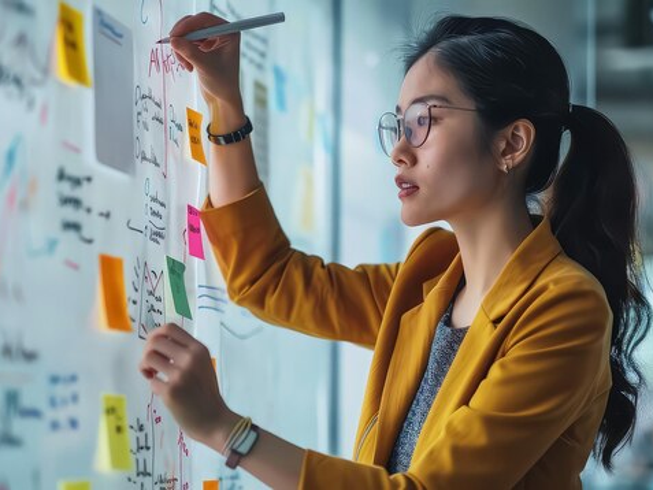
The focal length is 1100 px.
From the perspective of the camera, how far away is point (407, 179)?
1.63m

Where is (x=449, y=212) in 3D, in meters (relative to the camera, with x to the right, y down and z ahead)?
(0.18, -0.05, 1.62)

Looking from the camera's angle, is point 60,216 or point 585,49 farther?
point 585,49

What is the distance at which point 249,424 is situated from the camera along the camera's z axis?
4.30ft

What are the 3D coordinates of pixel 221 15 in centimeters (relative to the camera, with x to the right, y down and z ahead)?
(-19, -41, 199)

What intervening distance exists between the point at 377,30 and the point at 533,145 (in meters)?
1.50

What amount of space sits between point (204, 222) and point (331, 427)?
1213 millimetres

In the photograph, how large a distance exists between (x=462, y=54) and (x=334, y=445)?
1.45 metres

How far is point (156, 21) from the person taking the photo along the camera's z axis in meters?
1.67

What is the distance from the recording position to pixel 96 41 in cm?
146

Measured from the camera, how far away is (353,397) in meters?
2.90

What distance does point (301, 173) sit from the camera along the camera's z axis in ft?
8.24

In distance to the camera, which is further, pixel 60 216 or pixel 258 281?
pixel 258 281

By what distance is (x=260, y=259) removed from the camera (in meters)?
1.78

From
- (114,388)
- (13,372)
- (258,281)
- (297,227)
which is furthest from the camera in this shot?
(297,227)

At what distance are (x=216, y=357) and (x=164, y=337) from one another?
657mm

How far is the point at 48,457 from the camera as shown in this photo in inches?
52.1

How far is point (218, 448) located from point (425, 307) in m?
0.52

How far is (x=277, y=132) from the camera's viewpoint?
2.34 m

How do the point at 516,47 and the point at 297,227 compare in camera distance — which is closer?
the point at 516,47

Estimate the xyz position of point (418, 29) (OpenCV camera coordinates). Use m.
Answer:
(0.16, -0.39, 1.98)

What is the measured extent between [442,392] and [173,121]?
596mm

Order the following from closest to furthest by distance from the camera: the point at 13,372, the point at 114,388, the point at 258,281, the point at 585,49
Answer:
the point at 13,372, the point at 114,388, the point at 258,281, the point at 585,49
